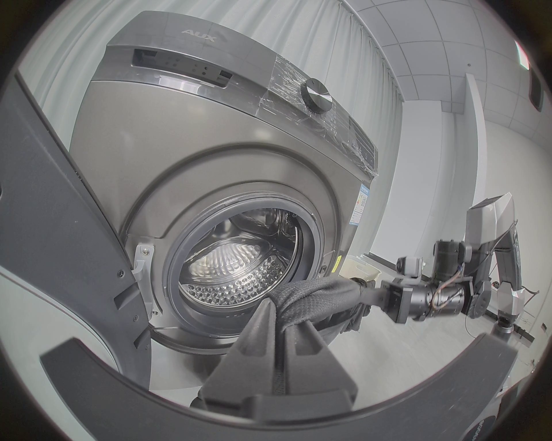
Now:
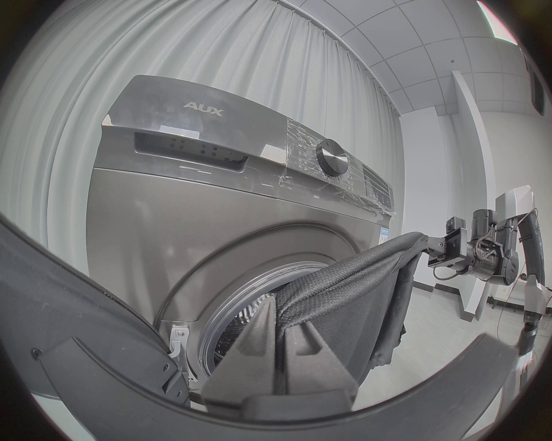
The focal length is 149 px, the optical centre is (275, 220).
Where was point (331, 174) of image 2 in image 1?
[313, 110]
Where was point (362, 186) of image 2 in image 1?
[346, 134]
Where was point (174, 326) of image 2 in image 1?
[140, 243]
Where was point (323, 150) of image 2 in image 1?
[308, 88]
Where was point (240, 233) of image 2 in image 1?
[215, 144]
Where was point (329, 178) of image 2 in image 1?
[311, 112]
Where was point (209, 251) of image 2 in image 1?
[182, 157]
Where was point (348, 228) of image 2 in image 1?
[326, 170]
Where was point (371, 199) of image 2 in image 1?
[353, 149]
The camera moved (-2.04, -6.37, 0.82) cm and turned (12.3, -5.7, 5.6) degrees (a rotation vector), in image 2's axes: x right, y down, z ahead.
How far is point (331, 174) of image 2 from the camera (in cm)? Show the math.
In image 1: (313, 110)
Lens distortion: too large to triangulate
Depth by eye ≈ 21.7 cm
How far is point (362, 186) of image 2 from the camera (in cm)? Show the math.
In image 1: (346, 134)
Lens distortion: too large to triangulate
Depth by eye ≈ 27.4 cm
